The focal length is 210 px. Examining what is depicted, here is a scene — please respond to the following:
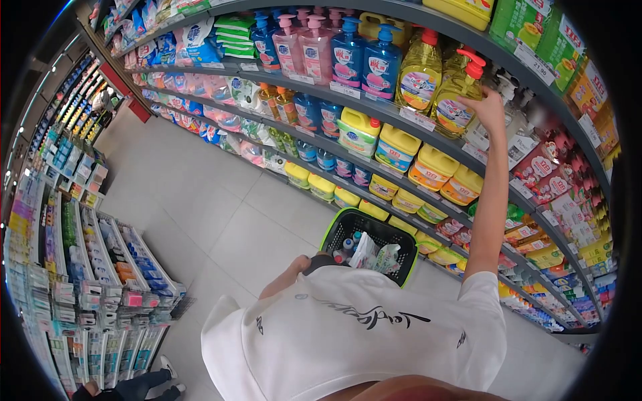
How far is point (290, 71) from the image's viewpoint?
0.581 meters

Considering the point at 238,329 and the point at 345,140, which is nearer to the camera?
the point at 238,329

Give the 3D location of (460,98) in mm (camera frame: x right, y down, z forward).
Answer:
(313, -228, 307)

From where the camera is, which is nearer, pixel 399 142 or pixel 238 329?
pixel 238 329

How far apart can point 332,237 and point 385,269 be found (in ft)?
1.239

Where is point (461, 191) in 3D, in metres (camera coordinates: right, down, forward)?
(0.557, -0.051, 0.618)

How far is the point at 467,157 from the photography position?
43.8 cm

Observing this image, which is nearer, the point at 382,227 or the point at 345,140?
the point at 345,140

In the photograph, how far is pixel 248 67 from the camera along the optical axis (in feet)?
2.115

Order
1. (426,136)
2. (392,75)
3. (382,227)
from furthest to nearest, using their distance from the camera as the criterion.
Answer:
(382,227)
(426,136)
(392,75)

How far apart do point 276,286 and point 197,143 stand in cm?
193.9

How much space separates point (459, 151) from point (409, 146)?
207 millimetres

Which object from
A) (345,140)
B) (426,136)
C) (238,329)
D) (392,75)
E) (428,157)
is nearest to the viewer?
(238,329)

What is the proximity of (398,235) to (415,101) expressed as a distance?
2.959 ft

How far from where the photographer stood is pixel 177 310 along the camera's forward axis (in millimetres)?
1450

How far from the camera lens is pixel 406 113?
0.477m

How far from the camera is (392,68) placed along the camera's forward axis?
0.398 metres

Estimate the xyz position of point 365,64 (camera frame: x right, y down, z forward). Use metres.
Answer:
(0.138, -0.371, 0.435)

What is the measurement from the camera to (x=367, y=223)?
1287 millimetres

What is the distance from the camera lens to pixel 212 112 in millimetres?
1342

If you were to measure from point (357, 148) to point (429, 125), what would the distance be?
1.132 feet

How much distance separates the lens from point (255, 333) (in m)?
0.206

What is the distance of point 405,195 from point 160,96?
272.6cm
